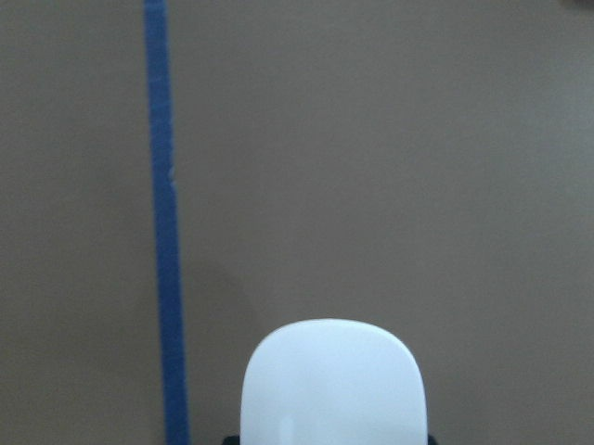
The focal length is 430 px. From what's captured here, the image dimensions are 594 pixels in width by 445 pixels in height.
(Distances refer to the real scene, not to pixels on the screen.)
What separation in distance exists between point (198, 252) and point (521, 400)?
0.190m

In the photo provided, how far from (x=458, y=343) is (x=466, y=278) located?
0.034m

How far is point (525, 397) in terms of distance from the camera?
0.234m

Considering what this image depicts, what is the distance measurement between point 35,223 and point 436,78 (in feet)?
0.690

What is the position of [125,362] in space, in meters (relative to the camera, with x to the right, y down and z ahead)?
(-0.075, 0.061, 0.189)

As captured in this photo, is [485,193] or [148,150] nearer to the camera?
[148,150]

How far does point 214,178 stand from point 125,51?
0.071 m

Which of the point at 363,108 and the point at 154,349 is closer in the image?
the point at 154,349

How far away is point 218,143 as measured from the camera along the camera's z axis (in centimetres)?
20.5

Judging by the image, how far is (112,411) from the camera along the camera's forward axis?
0.187m

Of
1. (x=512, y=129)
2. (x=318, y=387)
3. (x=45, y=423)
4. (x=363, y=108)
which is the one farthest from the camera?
(x=512, y=129)

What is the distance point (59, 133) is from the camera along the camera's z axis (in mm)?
189

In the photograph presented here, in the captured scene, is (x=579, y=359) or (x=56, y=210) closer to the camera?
(x=56, y=210)

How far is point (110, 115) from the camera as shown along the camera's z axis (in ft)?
0.638

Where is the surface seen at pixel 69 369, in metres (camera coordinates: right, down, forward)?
(-0.097, 0.062, 0.184)

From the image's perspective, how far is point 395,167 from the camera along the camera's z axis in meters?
0.225

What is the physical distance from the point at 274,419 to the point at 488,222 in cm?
15.8

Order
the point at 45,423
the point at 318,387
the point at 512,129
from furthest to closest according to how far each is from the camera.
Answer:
the point at 512,129 > the point at 45,423 > the point at 318,387

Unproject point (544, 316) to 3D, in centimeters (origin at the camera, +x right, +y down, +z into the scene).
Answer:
(13.8, 5.2, 24.0)

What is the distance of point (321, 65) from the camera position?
220 millimetres

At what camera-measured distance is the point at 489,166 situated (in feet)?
0.782

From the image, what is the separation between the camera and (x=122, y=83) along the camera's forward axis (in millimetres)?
196

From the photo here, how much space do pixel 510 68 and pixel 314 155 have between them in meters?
0.130
